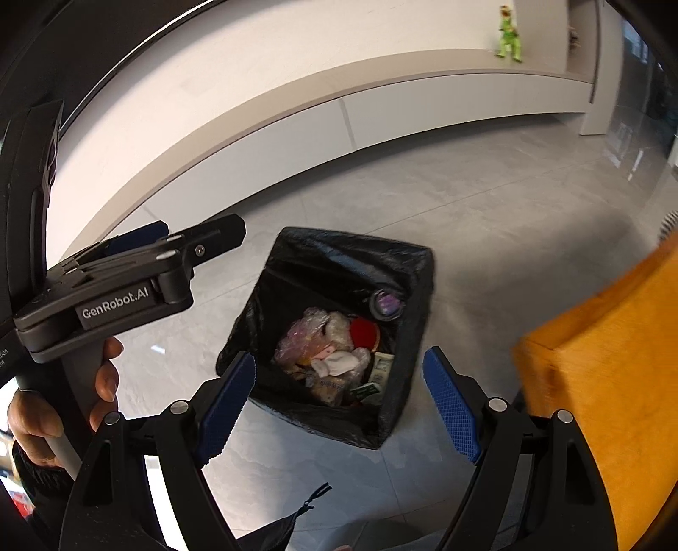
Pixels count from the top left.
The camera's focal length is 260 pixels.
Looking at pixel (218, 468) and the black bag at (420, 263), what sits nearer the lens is the black bag at (420, 263).
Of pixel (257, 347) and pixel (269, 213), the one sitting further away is pixel (269, 213).
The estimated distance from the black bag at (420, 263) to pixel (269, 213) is 25.7 inches.
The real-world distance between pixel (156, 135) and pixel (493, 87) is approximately 44.7 inches.
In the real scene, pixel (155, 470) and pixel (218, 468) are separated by 14.1 inches, point to point.
